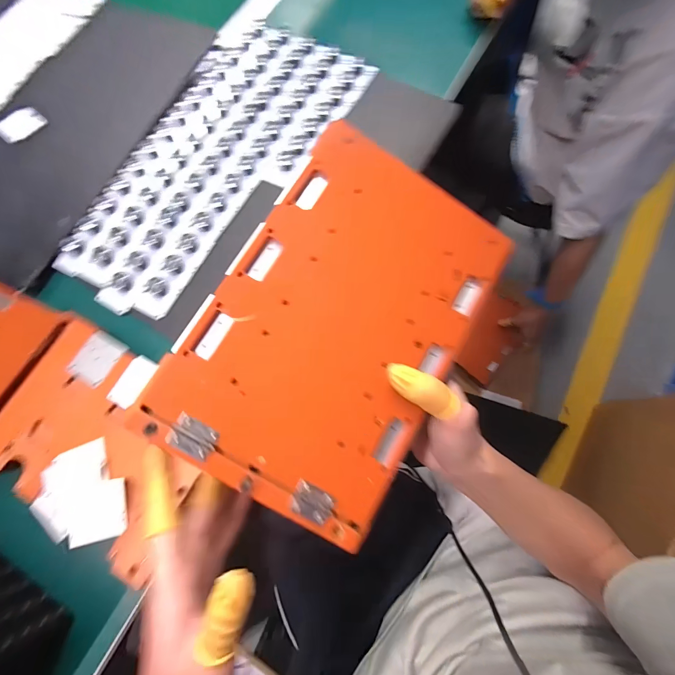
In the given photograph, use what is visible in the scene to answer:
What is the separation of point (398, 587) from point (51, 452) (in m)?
0.42

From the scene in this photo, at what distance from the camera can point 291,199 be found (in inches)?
8.86

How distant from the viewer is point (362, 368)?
0.23 metres

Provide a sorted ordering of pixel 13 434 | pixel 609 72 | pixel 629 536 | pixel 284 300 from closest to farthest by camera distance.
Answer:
pixel 284 300 → pixel 13 434 → pixel 609 72 → pixel 629 536

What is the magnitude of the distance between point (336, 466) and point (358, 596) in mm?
319

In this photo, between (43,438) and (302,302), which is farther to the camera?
(43,438)

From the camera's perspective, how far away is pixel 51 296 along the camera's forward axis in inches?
16.60

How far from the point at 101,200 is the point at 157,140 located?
0.387 ft

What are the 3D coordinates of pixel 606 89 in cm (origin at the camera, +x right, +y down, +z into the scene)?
(32.1, -29.6, 38.9)

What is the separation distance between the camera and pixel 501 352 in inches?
35.32

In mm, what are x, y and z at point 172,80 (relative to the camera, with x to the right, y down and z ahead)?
(-285, -443, 563)

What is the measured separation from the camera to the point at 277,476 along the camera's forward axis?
8.09 inches

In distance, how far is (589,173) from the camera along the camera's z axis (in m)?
0.45

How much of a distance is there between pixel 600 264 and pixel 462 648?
3.738 ft

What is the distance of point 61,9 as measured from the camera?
53.1 centimetres

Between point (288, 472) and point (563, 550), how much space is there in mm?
312

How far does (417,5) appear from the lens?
53.3 centimetres

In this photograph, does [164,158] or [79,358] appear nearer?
[79,358]

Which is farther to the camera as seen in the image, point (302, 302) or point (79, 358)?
point (79, 358)

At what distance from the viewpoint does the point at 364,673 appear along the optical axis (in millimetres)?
396

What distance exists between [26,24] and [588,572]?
1055 millimetres

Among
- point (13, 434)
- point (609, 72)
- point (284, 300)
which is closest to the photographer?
point (284, 300)

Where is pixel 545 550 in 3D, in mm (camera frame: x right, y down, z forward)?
(214, 219, 336)
